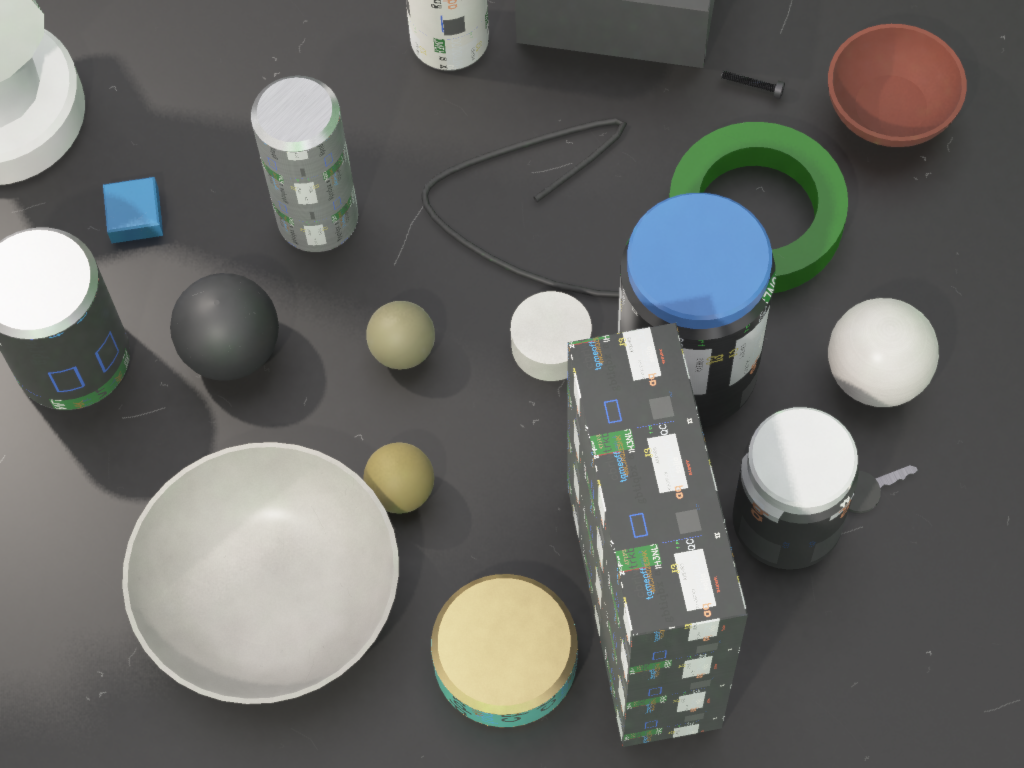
Euclidean the can at (x=58, y=320)–the block at (x=132, y=210)	0.16 m
the ball at (x=224, y=326) to the key at (x=873, y=488) dist	0.41 m
the key at (x=873, y=488) camera depth	1.32 m
sensor-to-pixel (x=381, y=708) distance	1.28 m
